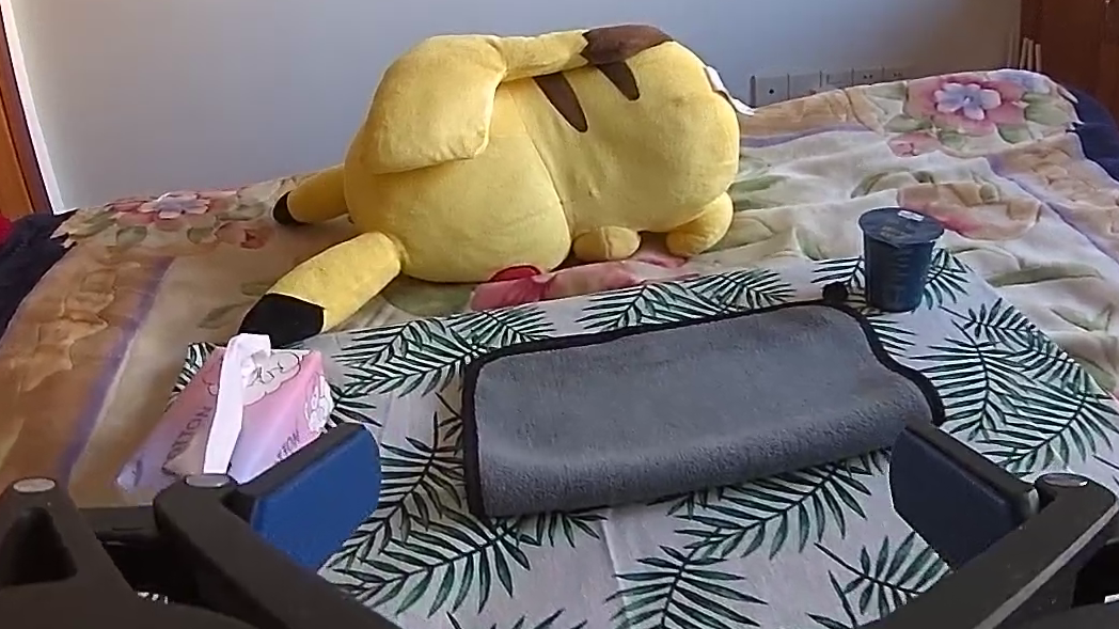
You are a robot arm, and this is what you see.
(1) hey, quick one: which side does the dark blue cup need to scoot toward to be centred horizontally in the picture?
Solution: left
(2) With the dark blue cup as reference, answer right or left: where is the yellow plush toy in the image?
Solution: left
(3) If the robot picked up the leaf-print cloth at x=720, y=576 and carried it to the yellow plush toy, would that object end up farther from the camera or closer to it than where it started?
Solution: farther
